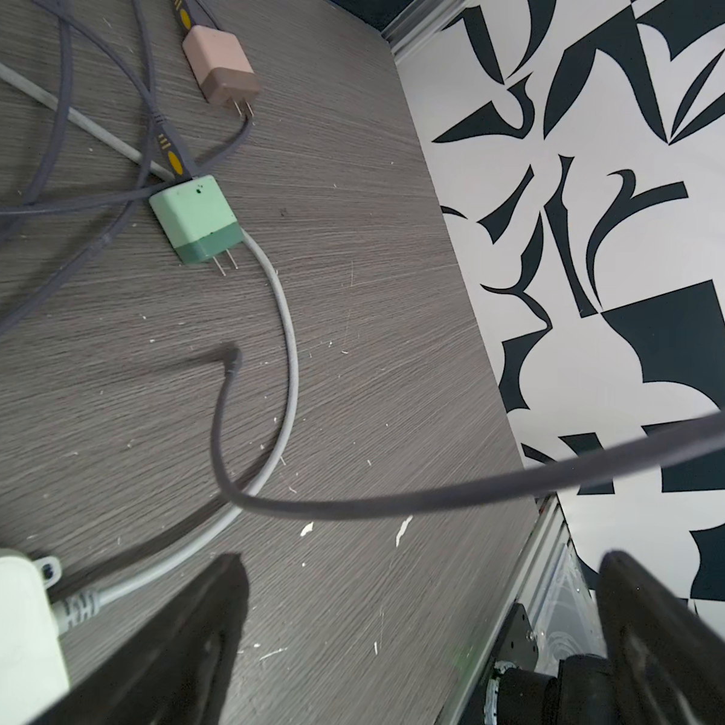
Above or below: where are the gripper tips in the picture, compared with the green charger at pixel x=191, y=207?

In the picture, the gripper tips are below the green charger at pixel x=191, y=207.

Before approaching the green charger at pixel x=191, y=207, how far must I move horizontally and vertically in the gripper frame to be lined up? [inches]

Go 6in to the left and 2in up.

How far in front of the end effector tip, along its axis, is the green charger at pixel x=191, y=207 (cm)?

That'd be 21cm.

